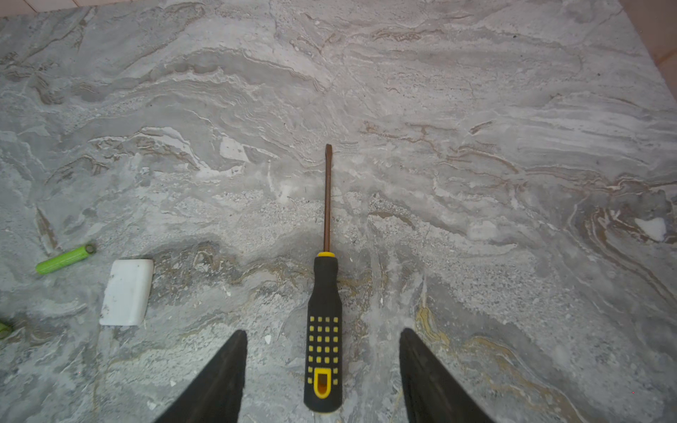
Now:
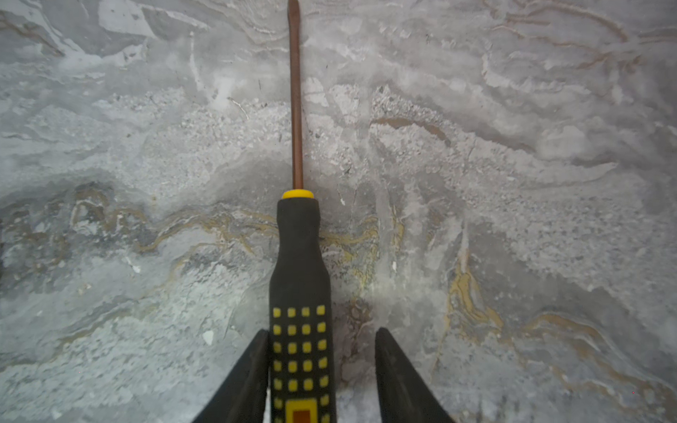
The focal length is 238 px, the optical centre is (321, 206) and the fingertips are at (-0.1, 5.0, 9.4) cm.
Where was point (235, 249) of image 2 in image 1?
[287, 285]
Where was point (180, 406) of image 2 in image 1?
[248, 383]
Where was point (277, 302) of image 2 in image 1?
[312, 314]
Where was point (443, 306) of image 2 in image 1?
[411, 328]
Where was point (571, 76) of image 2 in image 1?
[485, 192]
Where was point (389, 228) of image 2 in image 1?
[378, 277]
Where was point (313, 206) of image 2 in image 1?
[334, 261]
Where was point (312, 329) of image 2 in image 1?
[330, 329]
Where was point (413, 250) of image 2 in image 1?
[393, 291]
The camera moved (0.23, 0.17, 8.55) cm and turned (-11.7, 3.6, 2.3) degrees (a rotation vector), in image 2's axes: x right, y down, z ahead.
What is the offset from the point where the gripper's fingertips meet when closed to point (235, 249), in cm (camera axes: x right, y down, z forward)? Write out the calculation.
Match in image 1: (287, 285)
Lens distortion: small
With the camera's turn undone = (287, 285) rotated by (11.7, -3.6, -2.3) degrees = (276, 236)
Parallax in x = 276 - 235 = 41 px
Pixels from centre = 276 - 321 = -45 px
Depth = (focal length * move right - pixels from centre * move ahead) / parallax = (238 * 0.23 - (-45) * 8.55) / 41 = (54.74 - (-384.75)) / 41 = 439.49 / 41 = 10.7 cm
Right of the camera = (x - centre x) * depth / focal length = (235 - 321) * 10.7 / 238 = -3.9 cm
Down from the camera = (y - centre y) * depth / focal length = (249 - 206) * 10.7 / 238 = 1.9 cm
Offset = (right, down, depth) - fingertips = (-3.9, 1.9, 10.7) - (-0.1, 5.0, 9.4) = (-3.8, -3.1, 1.3) cm
Between the fingers? no
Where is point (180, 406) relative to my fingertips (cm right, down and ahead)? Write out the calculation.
Match in image 1: (248, 383)
Lens distortion: small
With the camera's turn undone = (248, 383) rotated by (11.7, -3.6, -2.3) degrees = (247, 322)
Parallax in y = 322 - 406 = -84 px
Pixels from centre = 322 - 206 = 116 px
Depth = (focal length * move down - pixels from centre * move ahead) / parallax = (238 * 0.17 - 116 * 8.55) / (-84) = (40.46 - 991.8) / (-84) = -951.34 / (-84) = 11.3 cm
Right of the camera ≈ -6.7 cm
Down from the camera ≈ 9.0 cm
Offset = (right, down, depth) - fingertips = (-6.7, 9.0, 11.3) - (-0.1, 5.0, 9.4) = (-6.6, 4.0, 1.9) cm
Between the fingers? no
